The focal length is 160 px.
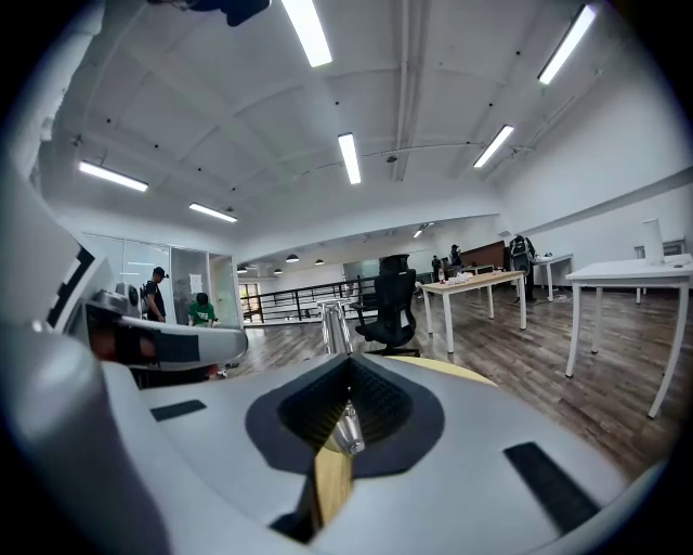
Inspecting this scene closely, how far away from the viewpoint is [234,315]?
4.50 meters

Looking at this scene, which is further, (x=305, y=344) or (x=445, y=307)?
(x=305, y=344)

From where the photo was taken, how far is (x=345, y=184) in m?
4.26

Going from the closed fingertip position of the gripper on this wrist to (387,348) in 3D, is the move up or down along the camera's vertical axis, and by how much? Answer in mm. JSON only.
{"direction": "down", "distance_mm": 777}

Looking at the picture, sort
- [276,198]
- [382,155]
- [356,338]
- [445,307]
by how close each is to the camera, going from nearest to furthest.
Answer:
[445,307] < [356,338] < [382,155] < [276,198]

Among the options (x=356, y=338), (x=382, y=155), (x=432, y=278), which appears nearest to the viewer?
(x=356, y=338)

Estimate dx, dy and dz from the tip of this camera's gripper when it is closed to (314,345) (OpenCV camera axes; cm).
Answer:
(-56.4, 117.0, 247.8)

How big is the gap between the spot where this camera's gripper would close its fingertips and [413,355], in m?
2.05

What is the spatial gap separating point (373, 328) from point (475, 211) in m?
4.44

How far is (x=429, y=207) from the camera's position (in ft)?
12.80

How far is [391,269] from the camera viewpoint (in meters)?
1.43

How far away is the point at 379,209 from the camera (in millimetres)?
4135

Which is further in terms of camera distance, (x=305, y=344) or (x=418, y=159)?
(x=418, y=159)

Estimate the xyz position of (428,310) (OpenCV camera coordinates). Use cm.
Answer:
(122.3, 58.1, 232.4)

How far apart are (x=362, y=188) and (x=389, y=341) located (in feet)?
13.38

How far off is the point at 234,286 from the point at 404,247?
19.605 ft

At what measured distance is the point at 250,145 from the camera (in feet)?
7.82

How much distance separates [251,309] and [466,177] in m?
7.86

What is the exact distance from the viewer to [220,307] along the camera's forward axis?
4.22m

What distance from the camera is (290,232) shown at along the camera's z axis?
179.37 inches

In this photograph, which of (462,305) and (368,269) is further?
(368,269)

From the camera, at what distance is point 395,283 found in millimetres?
1423

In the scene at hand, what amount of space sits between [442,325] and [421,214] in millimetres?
2857

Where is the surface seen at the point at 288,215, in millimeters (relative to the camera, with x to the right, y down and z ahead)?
(-1787, -1717, 4562)

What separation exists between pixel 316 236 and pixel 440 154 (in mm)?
3772

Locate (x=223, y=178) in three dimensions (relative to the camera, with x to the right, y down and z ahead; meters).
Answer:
(-2.993, -2.263, 3.022)

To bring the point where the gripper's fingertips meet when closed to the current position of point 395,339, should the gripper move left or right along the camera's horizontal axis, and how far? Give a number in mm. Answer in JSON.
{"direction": "right", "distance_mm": 438}
